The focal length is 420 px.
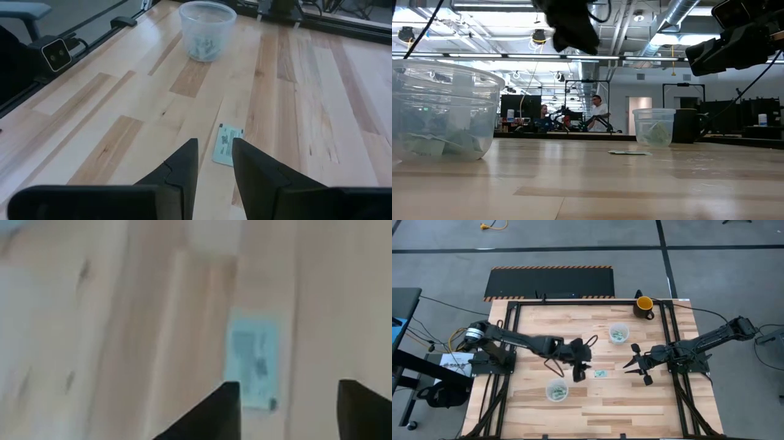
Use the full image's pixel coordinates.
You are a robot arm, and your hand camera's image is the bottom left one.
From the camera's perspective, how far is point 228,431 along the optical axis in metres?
0.080

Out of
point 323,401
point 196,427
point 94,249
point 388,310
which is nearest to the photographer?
point 196,427

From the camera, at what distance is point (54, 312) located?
0.960ft

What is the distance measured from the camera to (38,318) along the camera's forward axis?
11.46 inches

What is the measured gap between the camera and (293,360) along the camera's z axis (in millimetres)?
276

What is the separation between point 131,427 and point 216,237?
14.5cm

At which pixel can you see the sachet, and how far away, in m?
(255,361), 0.275 m

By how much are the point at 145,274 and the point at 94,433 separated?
0.363 feet

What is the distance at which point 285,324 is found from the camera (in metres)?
0.285

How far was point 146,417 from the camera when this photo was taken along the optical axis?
0.267 metres

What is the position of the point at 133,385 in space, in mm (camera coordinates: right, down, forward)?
(-38, 35, 274)

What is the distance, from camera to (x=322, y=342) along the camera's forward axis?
280 mm

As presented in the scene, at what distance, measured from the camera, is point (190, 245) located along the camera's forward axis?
0.307 meters

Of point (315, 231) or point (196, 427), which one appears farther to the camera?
point (315, 231)

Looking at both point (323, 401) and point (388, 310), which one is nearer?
point (323, 401)

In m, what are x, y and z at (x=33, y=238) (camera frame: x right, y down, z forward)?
(-0.112, -0.064, 0.311)

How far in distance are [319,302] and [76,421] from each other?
0.177 meters

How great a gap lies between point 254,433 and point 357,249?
0.516ft
